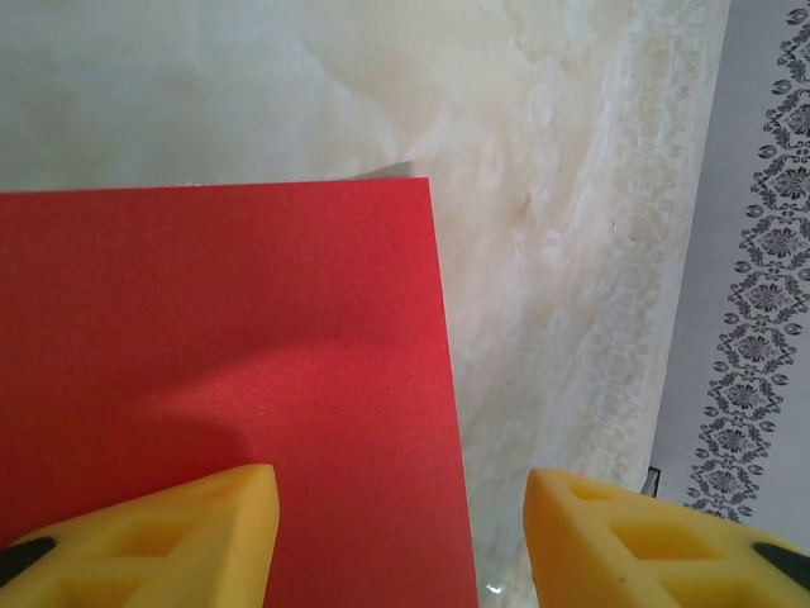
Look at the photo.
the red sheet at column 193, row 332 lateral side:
left
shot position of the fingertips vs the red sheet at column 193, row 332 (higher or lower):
lower
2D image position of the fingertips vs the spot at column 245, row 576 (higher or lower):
higher
